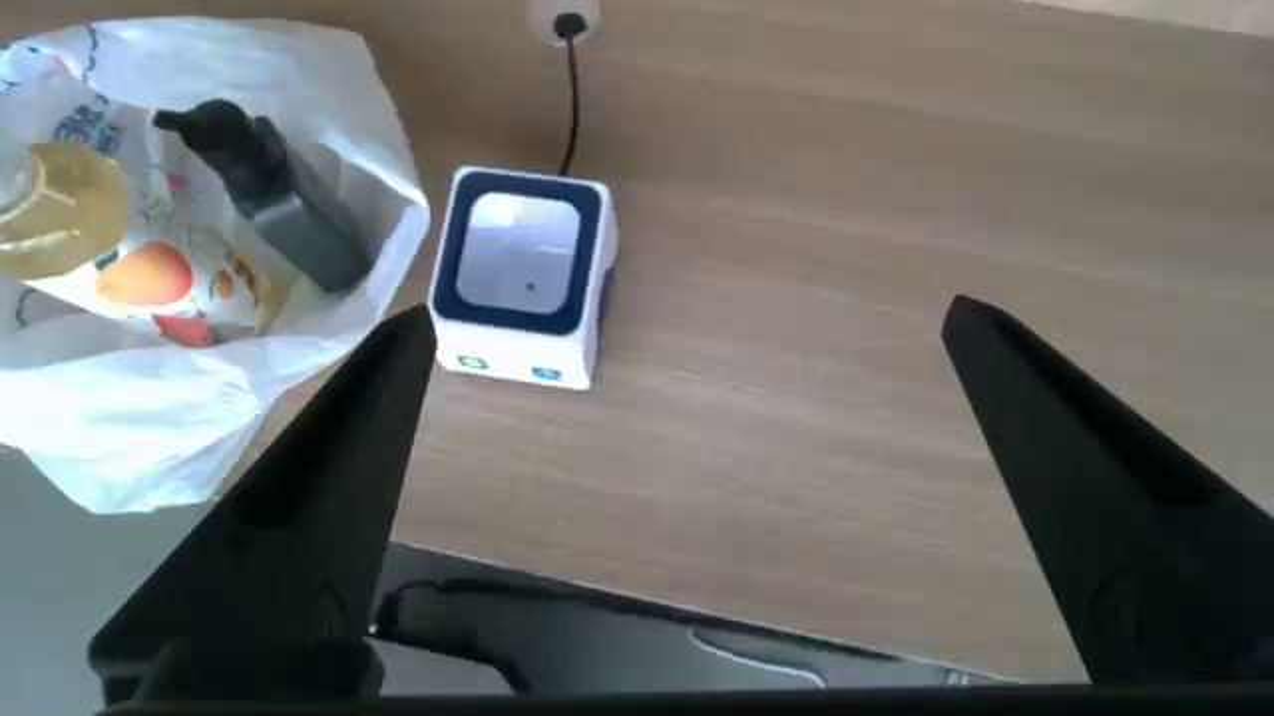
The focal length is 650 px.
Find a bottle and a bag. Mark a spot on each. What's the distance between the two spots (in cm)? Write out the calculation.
Bottle: at (100, 245), depth ~ 31.4 cm
Bag: at (130, 410), depth ~ 34.4 cm
Offset across the image ~ 8.3 cm
Depth offset = 34.4 - 31.4 = 3.0 cm
Distance = sqrt(offset across the image**2 + depth offset**2) = sqrt(8.3**2 + 3.0**2) = 8.8 cm
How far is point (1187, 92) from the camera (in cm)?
46.8
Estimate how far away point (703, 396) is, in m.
0.40
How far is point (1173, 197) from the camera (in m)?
0.44
